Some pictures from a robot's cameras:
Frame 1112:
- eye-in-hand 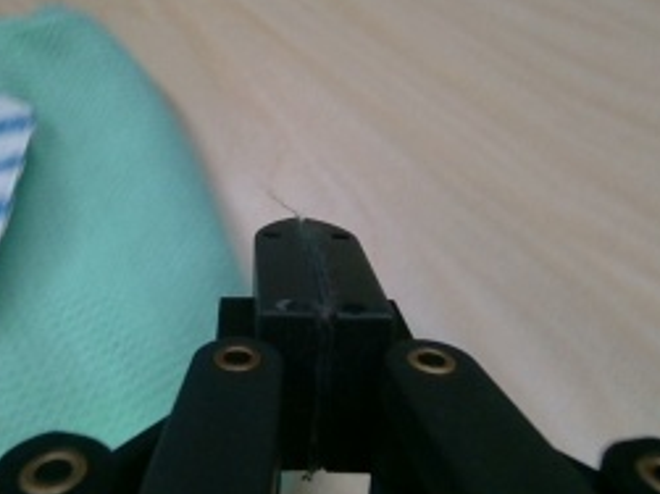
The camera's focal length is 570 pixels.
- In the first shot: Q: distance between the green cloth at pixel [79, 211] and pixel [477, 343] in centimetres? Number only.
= 9.9
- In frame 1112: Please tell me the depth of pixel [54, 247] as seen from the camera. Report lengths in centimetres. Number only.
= 11.8
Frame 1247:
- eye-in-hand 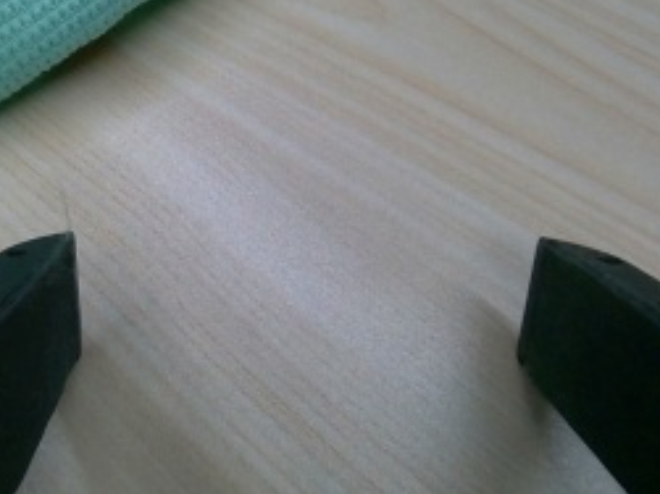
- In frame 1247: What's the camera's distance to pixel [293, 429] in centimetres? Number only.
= 10.0
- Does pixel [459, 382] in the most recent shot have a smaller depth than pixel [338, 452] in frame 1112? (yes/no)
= No.
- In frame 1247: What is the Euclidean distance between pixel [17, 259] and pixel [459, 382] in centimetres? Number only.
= 7.7
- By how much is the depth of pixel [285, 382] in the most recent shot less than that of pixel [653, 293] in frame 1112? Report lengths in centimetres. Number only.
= 5.1
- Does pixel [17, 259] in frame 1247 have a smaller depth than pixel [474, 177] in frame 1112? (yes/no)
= Yes.
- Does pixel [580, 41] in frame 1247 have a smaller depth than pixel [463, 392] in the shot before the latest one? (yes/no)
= No.
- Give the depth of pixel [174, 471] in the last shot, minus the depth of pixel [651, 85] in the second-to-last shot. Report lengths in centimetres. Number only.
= -9.8
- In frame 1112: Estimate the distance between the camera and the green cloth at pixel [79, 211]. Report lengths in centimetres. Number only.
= 12.6
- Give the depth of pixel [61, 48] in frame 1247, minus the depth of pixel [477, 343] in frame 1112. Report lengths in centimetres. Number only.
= -2.3
